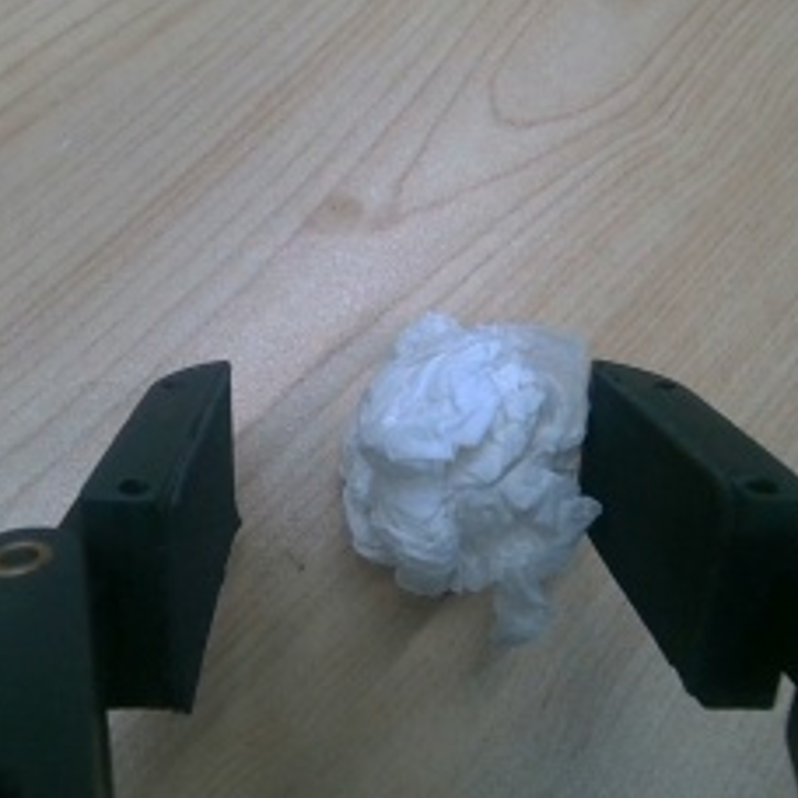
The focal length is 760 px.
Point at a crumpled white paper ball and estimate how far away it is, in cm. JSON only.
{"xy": [470, 449], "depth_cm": 8.4}
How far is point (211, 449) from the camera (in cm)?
8.4
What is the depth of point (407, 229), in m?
0.13
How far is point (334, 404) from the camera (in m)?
0.12
